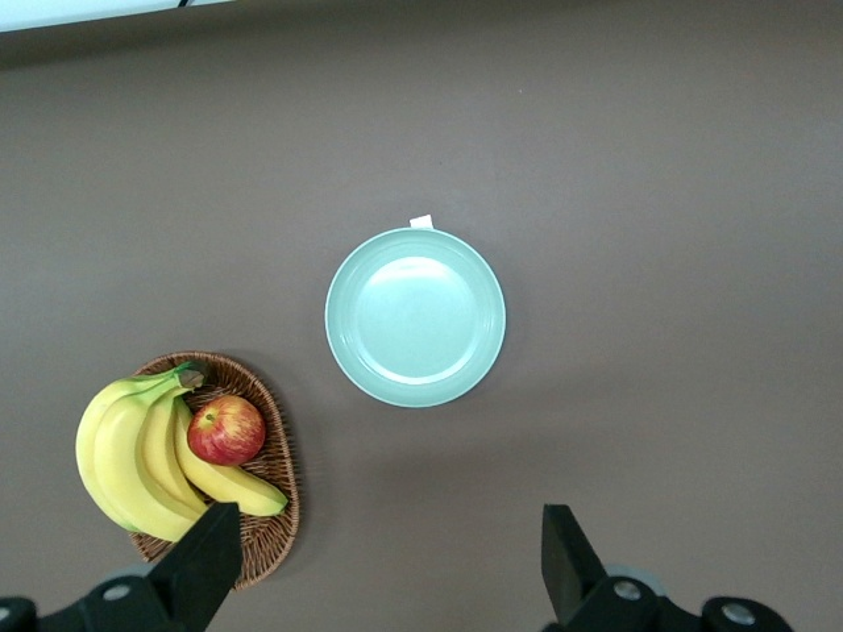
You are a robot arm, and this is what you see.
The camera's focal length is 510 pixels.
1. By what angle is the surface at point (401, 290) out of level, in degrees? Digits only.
1
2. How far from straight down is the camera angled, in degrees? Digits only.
4
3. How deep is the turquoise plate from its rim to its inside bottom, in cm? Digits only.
1.8
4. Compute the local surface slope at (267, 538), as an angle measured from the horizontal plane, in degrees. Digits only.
26
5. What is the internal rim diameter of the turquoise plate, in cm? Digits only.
18.5
